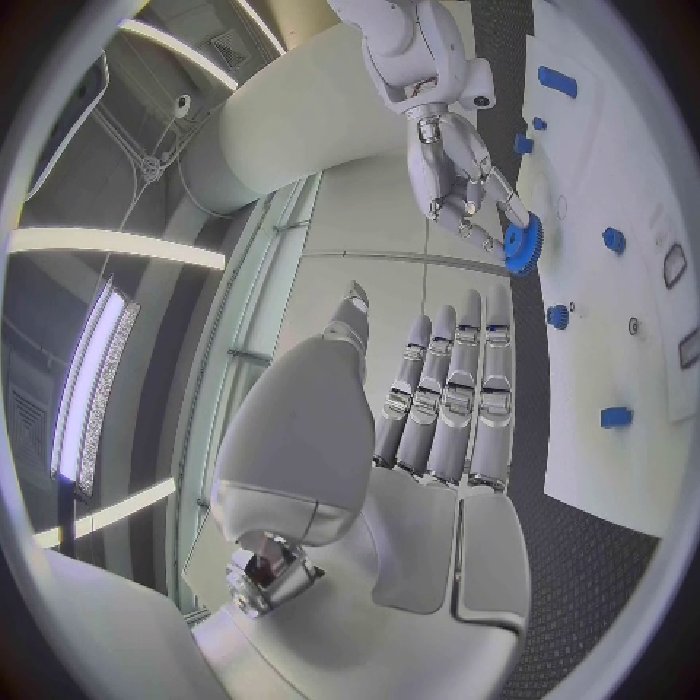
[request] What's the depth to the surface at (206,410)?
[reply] 150.0 centimeters
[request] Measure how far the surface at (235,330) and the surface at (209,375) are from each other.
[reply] 42.0 centimeters
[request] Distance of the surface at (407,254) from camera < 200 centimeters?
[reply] yes
